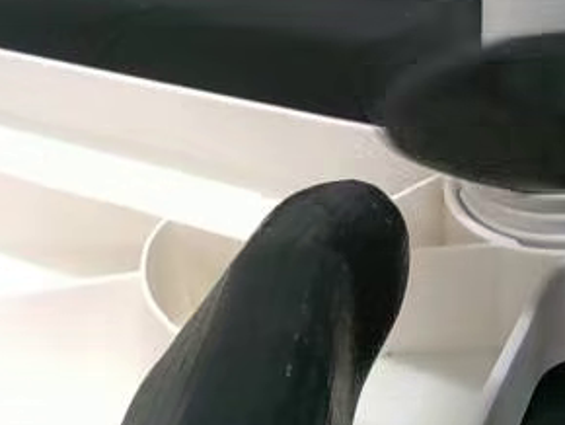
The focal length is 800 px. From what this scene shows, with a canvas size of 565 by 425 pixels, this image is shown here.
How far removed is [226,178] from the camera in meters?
0.239

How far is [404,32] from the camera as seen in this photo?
0.338 m

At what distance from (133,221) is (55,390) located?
56mm

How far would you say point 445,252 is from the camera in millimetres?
174

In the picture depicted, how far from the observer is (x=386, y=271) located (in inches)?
3.75

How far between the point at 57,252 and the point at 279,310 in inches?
7.07

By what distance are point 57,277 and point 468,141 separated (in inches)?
5.44

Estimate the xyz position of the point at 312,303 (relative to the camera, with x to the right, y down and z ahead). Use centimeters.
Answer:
(0.3, 0.8, 7.1)

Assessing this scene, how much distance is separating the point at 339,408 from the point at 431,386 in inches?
4.25

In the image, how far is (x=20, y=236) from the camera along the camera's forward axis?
0.245 metres

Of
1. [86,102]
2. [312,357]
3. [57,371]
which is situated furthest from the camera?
[86,102]

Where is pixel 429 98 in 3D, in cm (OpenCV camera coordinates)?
(2.6, -2.0, 13.7)

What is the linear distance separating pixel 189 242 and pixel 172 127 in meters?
0.063

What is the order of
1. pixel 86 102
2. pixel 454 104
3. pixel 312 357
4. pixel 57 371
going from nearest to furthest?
pixel 312 357
pixel 454 104
pixel 57 371
pixel 86 102

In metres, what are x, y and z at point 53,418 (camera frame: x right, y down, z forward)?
(-0.049, 0.045, 0.189)

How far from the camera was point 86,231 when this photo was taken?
0.238 m

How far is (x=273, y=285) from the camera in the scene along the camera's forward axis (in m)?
0.072

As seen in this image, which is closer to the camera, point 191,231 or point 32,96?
point 191,231

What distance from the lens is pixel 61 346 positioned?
0.646 ft

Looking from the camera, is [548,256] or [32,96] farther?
[32,96]

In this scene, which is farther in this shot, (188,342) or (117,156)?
(117,156)

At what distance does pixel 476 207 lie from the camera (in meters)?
0.175

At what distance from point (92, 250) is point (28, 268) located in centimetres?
1.8
